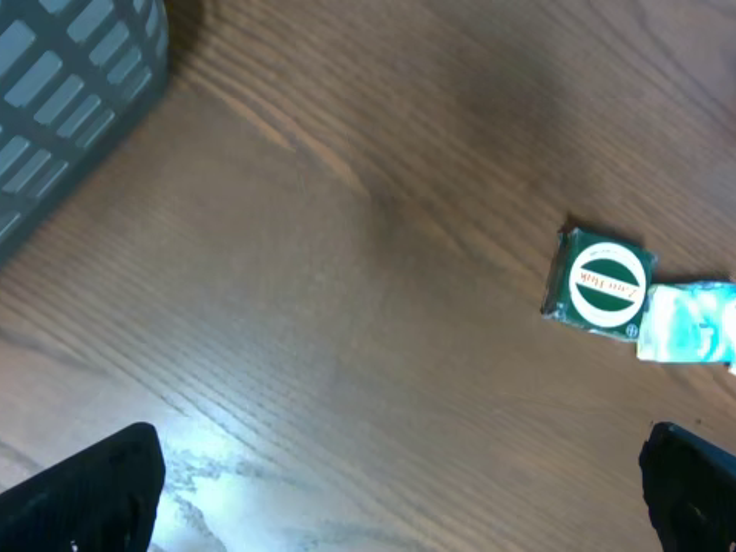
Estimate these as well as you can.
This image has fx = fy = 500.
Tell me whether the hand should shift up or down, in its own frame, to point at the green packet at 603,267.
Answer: down
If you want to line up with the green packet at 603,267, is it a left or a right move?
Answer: right
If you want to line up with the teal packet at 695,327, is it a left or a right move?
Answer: right
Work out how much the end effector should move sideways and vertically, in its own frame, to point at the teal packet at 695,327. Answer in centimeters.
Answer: 20.0 centimeters to the right, 10.5 centimeters down
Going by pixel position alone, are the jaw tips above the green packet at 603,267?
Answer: no
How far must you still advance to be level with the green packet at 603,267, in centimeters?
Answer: about 22.9 centimeters
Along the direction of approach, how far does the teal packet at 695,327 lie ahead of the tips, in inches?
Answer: about 8.4 inches
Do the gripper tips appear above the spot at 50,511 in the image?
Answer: yes
